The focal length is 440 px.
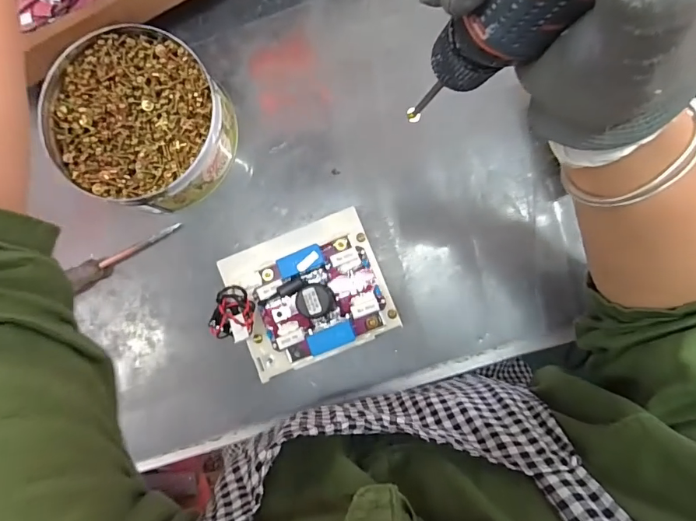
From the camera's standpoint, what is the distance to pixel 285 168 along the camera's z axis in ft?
1.36

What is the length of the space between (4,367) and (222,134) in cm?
25.3

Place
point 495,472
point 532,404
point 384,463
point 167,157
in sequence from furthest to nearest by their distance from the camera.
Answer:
1. point 167,157
2. point 532,404
3. point 384,463
4. point 495,472

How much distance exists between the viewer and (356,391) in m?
0.40

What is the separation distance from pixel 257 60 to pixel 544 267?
1.079ft

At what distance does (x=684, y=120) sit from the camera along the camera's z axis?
0.19m

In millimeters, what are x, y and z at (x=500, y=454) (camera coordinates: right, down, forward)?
(87, 111, 252)

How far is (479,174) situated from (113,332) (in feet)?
1.22

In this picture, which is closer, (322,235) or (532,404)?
(532,404)

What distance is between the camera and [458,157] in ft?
1.32

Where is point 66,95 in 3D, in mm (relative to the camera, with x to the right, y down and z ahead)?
(-245, -144, 385)

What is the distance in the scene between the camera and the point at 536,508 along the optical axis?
219mm

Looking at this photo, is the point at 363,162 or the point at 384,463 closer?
the point at 384,463

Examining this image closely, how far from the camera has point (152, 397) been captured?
1.342 ft

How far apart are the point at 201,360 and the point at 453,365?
232mm

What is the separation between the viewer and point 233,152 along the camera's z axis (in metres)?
0.41

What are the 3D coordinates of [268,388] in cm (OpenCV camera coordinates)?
(-7.3, 11.8, 40.9)

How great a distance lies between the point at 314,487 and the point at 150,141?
1.012 feet

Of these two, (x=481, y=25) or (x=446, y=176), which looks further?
(x=446, y=176)

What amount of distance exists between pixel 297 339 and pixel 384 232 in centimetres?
12.6

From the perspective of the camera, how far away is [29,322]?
0.20 metres

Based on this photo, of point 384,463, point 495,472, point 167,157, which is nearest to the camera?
point 495,472

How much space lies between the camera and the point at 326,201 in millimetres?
412
